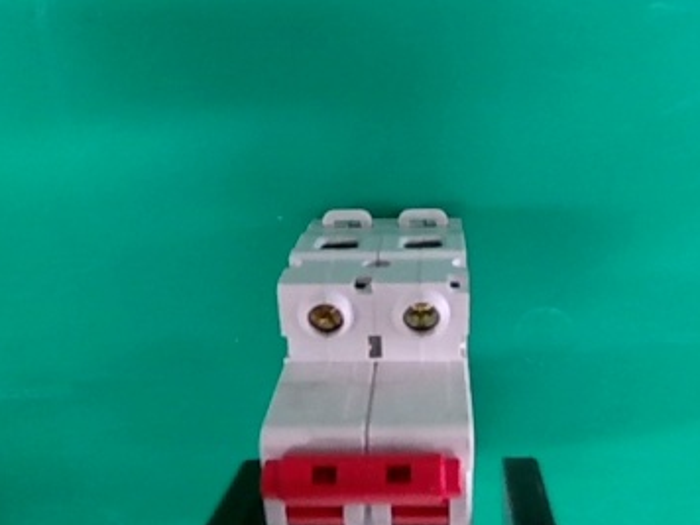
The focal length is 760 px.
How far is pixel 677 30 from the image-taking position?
0.155 m

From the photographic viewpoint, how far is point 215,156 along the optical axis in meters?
0.178

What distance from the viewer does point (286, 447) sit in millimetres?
132

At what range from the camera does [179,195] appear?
0.183m

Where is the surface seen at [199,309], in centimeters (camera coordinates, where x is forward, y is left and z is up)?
(19.5, 3.7, -1.1)

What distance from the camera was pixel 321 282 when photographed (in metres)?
0.149

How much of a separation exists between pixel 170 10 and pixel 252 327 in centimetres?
7.7

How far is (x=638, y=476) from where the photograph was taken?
0.663ft

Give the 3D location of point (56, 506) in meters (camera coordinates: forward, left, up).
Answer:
(0.223, 0.080, -0.067)

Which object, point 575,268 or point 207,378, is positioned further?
point 207,378

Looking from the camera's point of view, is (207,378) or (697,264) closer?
(697,264)

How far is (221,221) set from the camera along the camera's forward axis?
0.184 metres

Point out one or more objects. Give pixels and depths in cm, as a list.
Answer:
- breaker [370,425]: 13.3 cm

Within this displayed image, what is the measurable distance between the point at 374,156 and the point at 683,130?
0.232 ft

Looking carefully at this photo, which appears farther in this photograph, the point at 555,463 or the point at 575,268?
the point at 555,463

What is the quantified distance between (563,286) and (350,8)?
0.270 ft

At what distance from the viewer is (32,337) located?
202 mm

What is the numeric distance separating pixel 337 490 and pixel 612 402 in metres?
0.097
